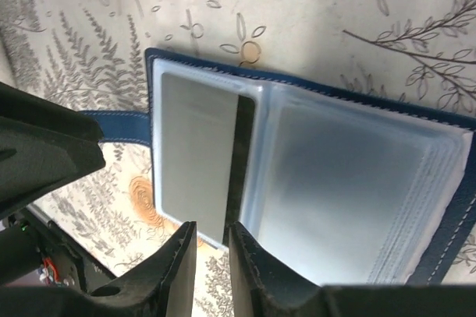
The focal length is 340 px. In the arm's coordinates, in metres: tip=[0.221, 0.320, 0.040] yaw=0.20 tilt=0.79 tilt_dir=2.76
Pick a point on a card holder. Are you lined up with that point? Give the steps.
Card holder: at (418, 265)
Where the gripper would land if lowered straight down: (245, 207)
Offset right in the image: about 0.077 m
Offset up in the image: about 0.002 m
Image right, in the arm's axes = (cos(yaw), sin(yaw)) = (cos(0.20), sin(0.20)) = (0.980, 0.199)
Image up, in the arm's axes = (-sin(yaw), cos(yaw)) = (-0.199, 0.980)
Move = offset right * image right + offset up * image up = 0.077 * (0.980, 0.199) + 0.002 * (-0.199, 0.980) = (0.075, 0.017) m
Target = tip + move = (0.221, 0.320) + (0.075, 0.017) = (0.296, 0.337) m
Length of the move = sqrt(0.075^2 + 0.017^2) = 0.077 m
Lined up (within 0.02 m)? 0.077 >= 0.02, so no
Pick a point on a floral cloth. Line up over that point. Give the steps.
Floral cloth: at (443, 53)
Where the gripper would land if lowered straight down: (245, 207)
Offset right in the image: about 0.065 m
Offset up in the image: about 0.074 m
Image right, in the arm's axes = (cos(yaw), sin(yaw)) = (cos(0.20), sin(0.20)) = (0.980, 0.199)
Image up, in the arm's axes = (-sin(yaw), cos(yaw)) = (-0.199, 0.980)
Move = offset right * image right + offset up * image up = 0.065 * (0.980, 0.199) + 0.074 * (-0.199, 0.980) = (0.049, 0.085) m
Target = tip + move = (0.221, 0.320) + (0.049, 0.085) = (0.270, 0.405) m
Length of the move = sqrt(0.049^2 + 0.085^2) = 0.098 m
Already lined up (within 0.02 m)? 0.098 >= 0.02, so no
